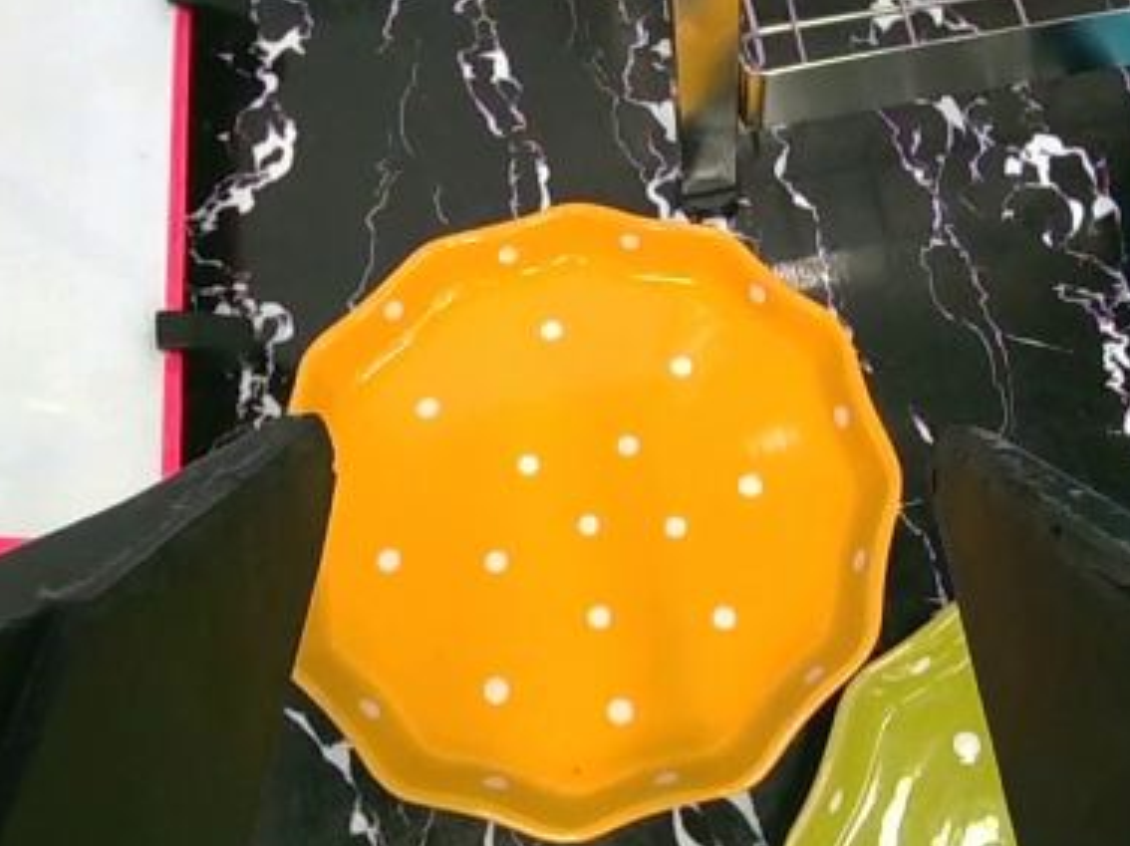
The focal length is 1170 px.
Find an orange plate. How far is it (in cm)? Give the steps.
Location: (599, 512)
Endpoints: (593, 204), (600, 835)
Apparent size = √((600 - 593)² + (835 - 204)²) = 631 px
Actual size ≈ 19.3 cm
Distance = focal length × actual size / apparent size = 1170 × 19.3 / 631 = 35.8 cm
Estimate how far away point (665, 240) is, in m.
0.388
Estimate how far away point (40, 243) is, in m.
0.367
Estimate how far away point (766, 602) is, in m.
0.348
